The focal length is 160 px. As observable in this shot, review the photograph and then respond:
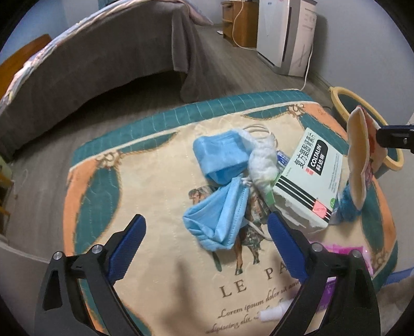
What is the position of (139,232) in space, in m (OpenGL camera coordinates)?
(-0.047, -0.045, -0.099)

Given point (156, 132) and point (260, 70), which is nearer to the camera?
point (156, 132)

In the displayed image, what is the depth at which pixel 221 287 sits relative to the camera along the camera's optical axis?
0.419ft

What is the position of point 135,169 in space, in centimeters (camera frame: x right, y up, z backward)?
(-9.6, -0.1, -20.4)

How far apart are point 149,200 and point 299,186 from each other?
16.8cm

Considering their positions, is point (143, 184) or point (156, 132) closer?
point (143, 184)

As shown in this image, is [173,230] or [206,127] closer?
[173,230]

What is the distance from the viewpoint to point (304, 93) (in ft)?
0.930

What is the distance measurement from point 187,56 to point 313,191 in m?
0.614

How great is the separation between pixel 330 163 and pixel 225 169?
0.135 meters

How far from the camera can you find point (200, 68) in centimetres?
64.9

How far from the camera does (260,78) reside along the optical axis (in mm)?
783

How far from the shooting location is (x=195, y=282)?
132mm

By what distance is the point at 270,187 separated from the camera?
0.160 m

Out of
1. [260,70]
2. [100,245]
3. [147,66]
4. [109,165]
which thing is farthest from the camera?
[260,70]

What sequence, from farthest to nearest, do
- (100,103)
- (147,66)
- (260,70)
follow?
(260,70) > (100,103) > (147,66)

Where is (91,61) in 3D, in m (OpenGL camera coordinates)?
(-0.488, 0.458, -0.436)

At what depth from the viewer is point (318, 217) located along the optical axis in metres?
0.122

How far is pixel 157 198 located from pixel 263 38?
1.237 meters

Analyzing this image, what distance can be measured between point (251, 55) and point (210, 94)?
76.0cm

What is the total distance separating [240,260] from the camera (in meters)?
0.143

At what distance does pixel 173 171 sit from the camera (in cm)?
20.2

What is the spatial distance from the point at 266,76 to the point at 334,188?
0.890 metres
